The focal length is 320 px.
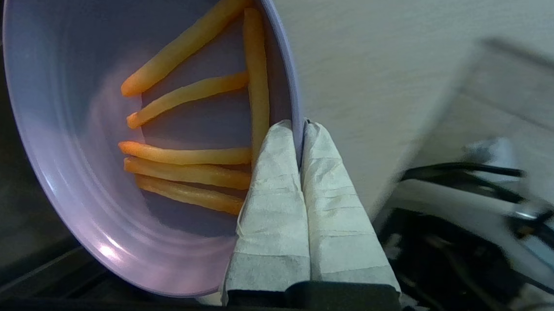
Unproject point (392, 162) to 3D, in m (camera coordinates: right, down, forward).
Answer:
(0.100, 0.006, 0.276)

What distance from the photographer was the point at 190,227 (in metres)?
0.19

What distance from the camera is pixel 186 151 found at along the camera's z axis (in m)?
0.17

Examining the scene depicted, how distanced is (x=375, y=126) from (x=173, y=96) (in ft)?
0.57

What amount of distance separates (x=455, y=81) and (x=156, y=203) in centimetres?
24.4

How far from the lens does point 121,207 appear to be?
0.20 m

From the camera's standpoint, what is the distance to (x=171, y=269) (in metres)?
0.18

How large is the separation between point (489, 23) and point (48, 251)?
1.443 ft

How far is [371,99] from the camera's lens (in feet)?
0.89

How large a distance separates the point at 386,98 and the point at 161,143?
18.6 centimetres

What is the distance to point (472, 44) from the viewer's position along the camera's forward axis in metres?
0.25

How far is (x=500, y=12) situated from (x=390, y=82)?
90 mm

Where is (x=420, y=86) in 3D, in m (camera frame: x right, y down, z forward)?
(0.117, -0.057, 0.260)

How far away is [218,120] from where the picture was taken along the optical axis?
0.552 ft

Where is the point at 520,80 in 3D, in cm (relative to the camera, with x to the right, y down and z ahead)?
(18.5, -5.8, 24.2)

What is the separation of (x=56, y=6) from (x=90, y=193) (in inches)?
4.43

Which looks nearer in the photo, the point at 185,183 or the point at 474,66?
the point at 185,183

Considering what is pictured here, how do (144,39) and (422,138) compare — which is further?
(422,138)

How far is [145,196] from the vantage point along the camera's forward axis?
0.652 ft

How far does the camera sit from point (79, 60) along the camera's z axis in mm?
186

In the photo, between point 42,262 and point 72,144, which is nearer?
point 72,144
